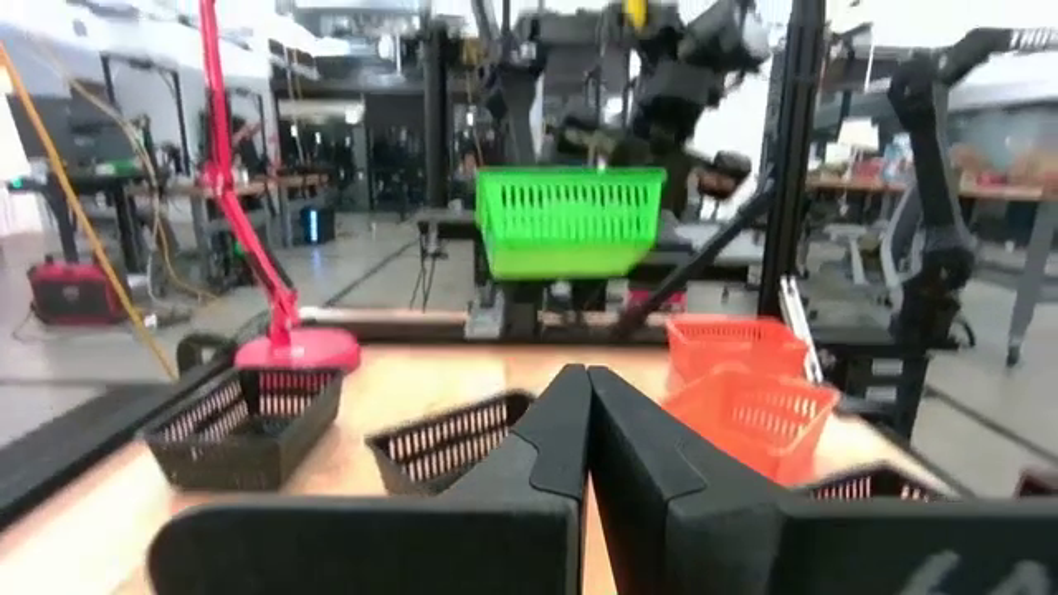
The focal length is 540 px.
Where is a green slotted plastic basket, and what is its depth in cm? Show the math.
Position in the image: (567, 217)
Edge pixels: (571, 169), (571, 278)
Span in pixels = 278 - 169 = 109 px
Actual span: about 10.4 cm
Depth = focal length * actual span / span in pixels = 540 * 10.4 / 109 = 51.5 cm
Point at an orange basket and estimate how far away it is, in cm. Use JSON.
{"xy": [757, 414], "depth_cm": 53.6}
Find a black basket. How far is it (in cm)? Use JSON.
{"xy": [291, 397], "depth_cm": 54.7}
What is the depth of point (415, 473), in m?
0.435
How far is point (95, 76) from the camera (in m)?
3.595
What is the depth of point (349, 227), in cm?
482.8
